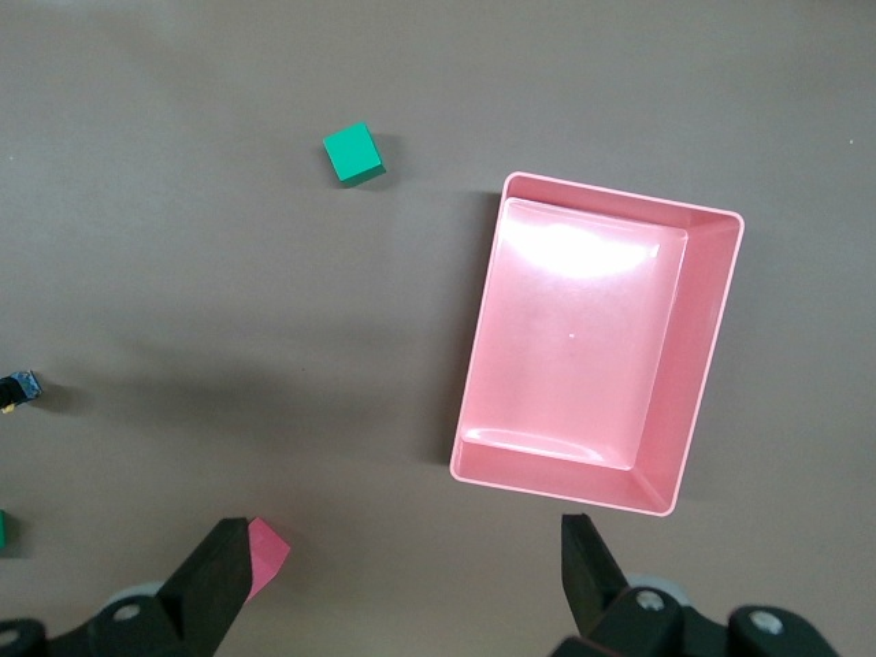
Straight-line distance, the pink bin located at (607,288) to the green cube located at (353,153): 32.6 cm.
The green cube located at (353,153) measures 5.0 cm across.
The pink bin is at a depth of 62.5 cm.
